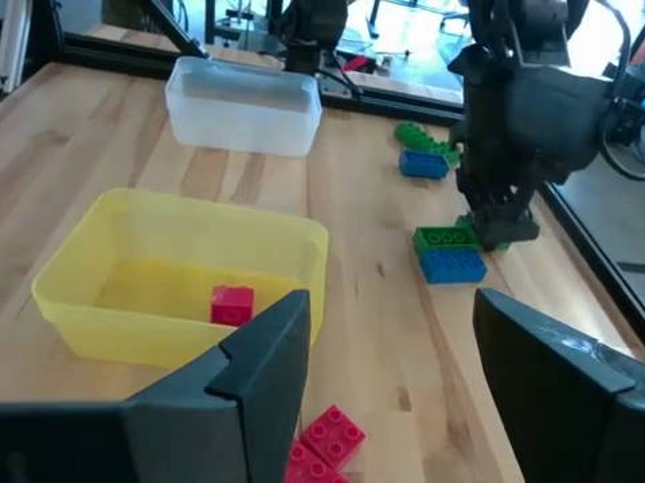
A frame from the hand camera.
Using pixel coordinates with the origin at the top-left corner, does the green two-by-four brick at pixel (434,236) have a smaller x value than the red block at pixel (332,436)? no
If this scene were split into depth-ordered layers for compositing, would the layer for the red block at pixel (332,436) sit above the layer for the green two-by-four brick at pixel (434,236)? yes
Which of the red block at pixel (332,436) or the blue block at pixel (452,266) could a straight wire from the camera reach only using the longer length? the blue block
